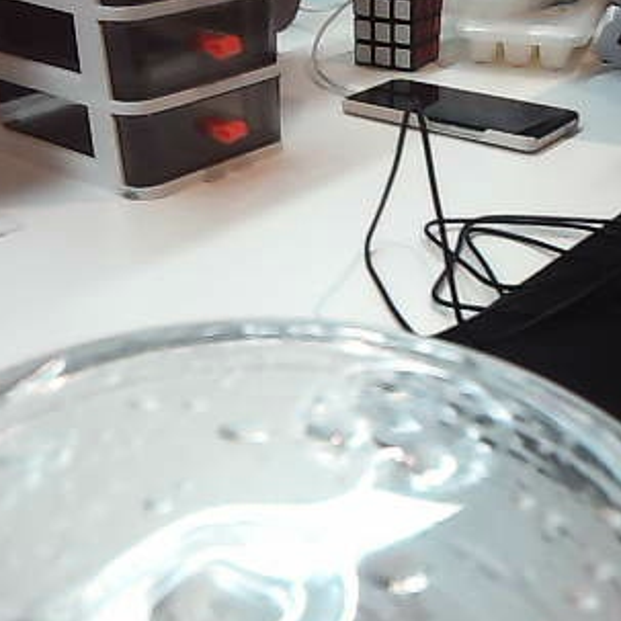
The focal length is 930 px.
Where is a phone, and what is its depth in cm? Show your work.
Position in the image: (509, 123)
Edges: (357, 94), (568, 134)
Size in pixels = √((568 − 357)² + (134 − 94)²) = 215 px
Actual size ≈ 16.4 cm
Distance from the camera = focal length × actual size / size in pixels = 930 × 16.4 / 215 = 70.9 cm
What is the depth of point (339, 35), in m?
0.889
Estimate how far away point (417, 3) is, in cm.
76.6
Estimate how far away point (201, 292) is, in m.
0.453
